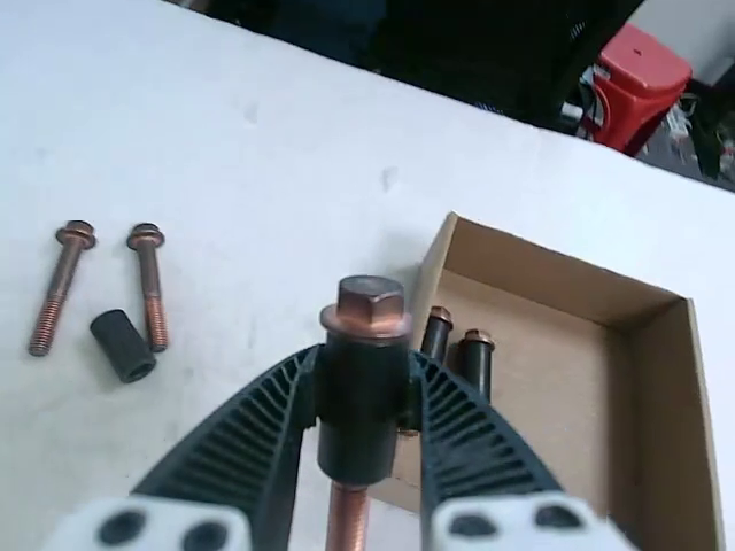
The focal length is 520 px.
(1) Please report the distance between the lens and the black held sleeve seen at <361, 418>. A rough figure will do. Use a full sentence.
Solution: From the viewpoint of this photo, the black held sleeve seen at <361, 418> is 120 mm away.
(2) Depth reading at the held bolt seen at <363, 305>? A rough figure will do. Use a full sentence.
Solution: The z-distance from the camera to the held bolt seen at <363, 305> is 114 mm.
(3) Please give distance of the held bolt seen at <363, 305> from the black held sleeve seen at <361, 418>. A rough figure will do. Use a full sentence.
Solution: A string stretched from the held bolt seen at <363, 305> to the black held sleeve seen at <361, 418> would measure 27 mm.
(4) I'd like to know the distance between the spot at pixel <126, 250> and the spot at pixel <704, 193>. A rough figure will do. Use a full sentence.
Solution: The direct distance between the spot at pixel <126, 250> and the spot at pixel <704, 193> works out to 484 mm.
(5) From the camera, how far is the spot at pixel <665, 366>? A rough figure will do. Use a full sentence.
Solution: The camera sees the spot at pixel <665, 366> at a depth of 304 mm.
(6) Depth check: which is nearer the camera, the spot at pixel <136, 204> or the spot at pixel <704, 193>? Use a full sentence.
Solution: The nearer to the camera, of the spot at pixel <136, 204> and the spot at pixel <704, 193>, is the spot at pixel <136, 204>.
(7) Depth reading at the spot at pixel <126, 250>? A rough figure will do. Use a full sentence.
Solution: The z-distance from the camera to the spot at pixel <126, 250> is 300 mm.
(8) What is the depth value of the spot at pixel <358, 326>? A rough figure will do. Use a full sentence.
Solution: The spot at pixel <358, 326> lies at roughly 114 mm from the camera.
